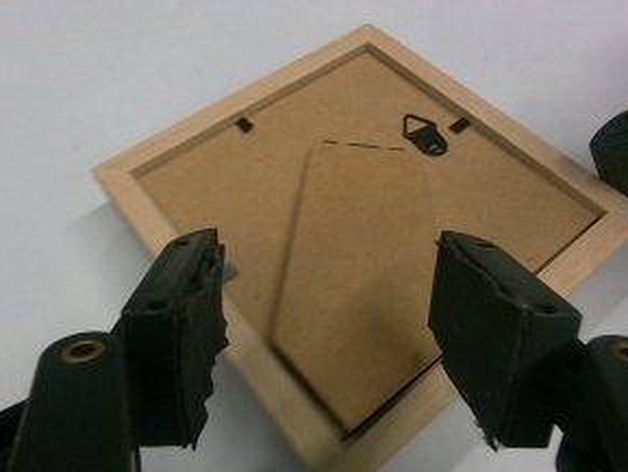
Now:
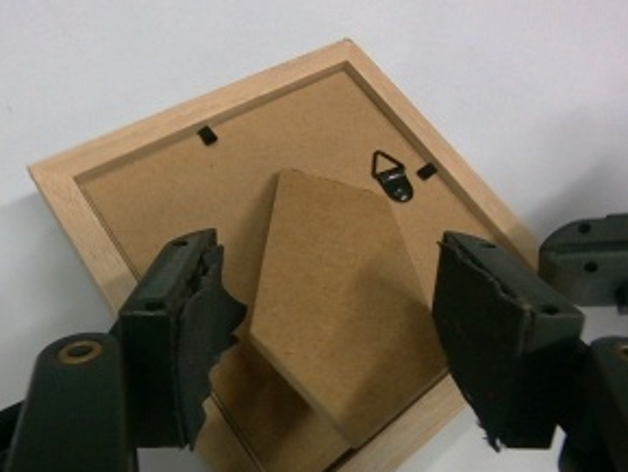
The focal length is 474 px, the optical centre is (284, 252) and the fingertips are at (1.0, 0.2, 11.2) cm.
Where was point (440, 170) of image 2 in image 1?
[473, 122]
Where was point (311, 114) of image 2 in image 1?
[339, 93]
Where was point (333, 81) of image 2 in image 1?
[358, 62]
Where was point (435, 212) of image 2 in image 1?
[472, 160]
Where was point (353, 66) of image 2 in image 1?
[374, 45]
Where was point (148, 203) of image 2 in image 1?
[196, 186]
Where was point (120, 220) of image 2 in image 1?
[172, 203]
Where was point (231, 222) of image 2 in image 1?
[270, 194]
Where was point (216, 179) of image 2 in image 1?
[254, 159]
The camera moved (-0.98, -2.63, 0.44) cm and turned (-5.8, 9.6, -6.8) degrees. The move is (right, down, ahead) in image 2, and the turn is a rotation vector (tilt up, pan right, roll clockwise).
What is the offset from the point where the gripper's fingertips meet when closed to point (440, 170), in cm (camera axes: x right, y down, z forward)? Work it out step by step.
Match in image 1: (473, 122)
Lens distortion: small
Without the rotation = (473, 122) rotated by (5.8, -9.6, 6.8) degrees = (407, 96)
Parallax in y = 96 - 170 = -74 px
Pixels from centre = 96 - 252 = -156 px
Depth = (focal length * move down - pixels from centre * move ahead) / parallax = (474 * (-2.63) - (-156) * 0.44) / (-74) = (-1246.62 - (-68.64)) / (-74) = -1177.98 / (-74) = 15.9 cm
Right of the camera = (x - centre x) * depth / focal length = (440 - 284) * 15.9 / 474 = 5.2 cm
Down from the camera = (y - centre y) * depth / focal length = (170 - 252) * 15.9 / 474 = -2.8 cm
Offset = (right, down, depth) - fingertips = (5.2, -2.8, 15.9) - (1.0, 0.2, 11.2) = (4.2, -3.0, 4.7) cm
Would closing now pinch that exact spot? no
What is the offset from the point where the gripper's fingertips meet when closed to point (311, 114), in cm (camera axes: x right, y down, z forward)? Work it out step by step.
Match in image 1: (339, 93)
Lens distortion: small
Without the rotation = (339, 93) rotated by (5.8, -9.6, 6.8) degrees = (282, 43)
Parallax in y = 43 - 114 = -71 px
Pixels from centre = 43 - 252 = -209 px
Depth = (focal length * move down - pixels from centre * move ahead) / parallax = (474 * (-2.63) - (-209) * 0.44) / (-71) = (-1246.62 - (-91.96)) / (-71) = -1154.66 / (-71) = 16.3 cm
Right of the camera = (x - centre x) * depth / focal length = (311 - 284) * 16.3 / 474 = 0.9 cm
Down from the camera = (y - centre y) * depth / focal length = (114 - 252) * 16.3 / 474 = -4.7 cm
Offset = (right, down, depth) - fingertips = (0.9, -4.7, 16.3) - (1.0, 0.2, 11.2) = (-0.1, -4.9, 5.1) cm
Would closing now pinch that exact spot? no
